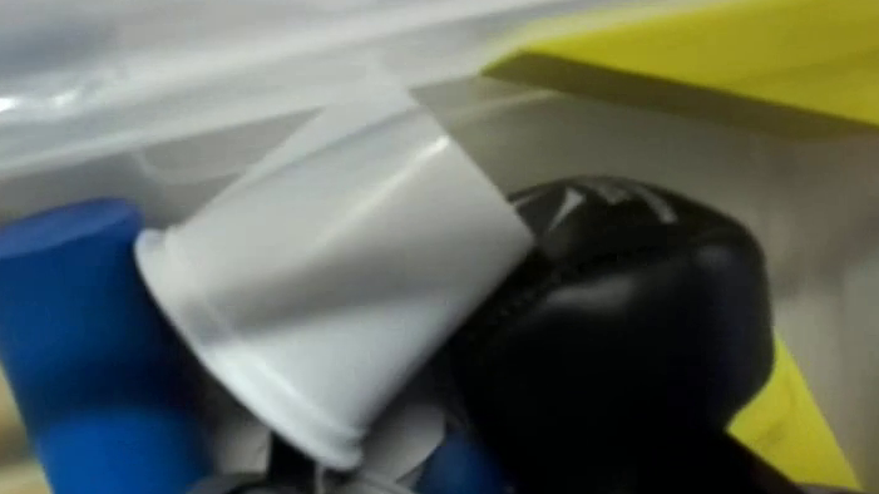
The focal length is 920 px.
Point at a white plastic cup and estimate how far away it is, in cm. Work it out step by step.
Pixel: (339, 261)
Endpoints: (215, 380), (465, 152)
Span in the image = sqrt((465 - 215)**2 + (380 - 152)**2) = 338 px
Physical span ~ 4.9 cm
Distance = focal length * physical span / span in the image = 920 * 4.9 / 338 = 13.3 cm
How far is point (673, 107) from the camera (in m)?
0.162
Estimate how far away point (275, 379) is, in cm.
13.4
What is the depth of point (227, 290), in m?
0.132
